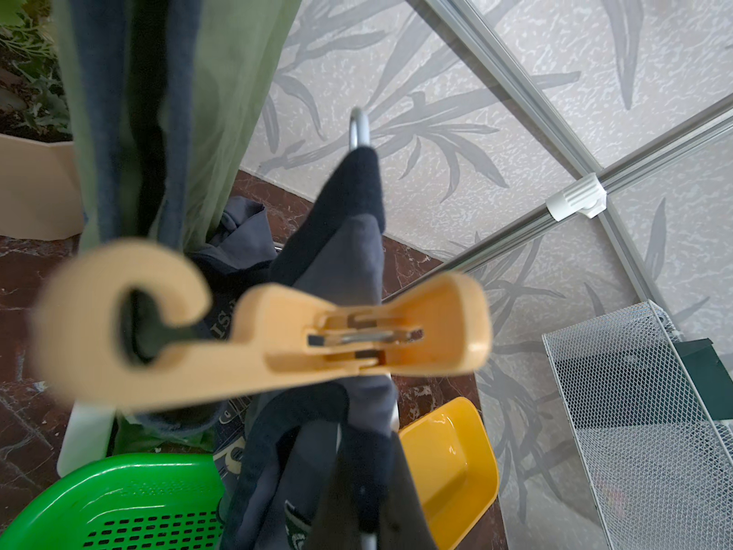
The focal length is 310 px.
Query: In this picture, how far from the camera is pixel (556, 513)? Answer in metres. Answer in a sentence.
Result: From the viewpoint of this photo, pixel (556, 513) is 0.607 m away.
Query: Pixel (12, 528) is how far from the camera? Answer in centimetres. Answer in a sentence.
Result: Pixel (12, 528) lies at roughly 20.8 cm from the camera.
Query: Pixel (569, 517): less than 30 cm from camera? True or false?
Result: false
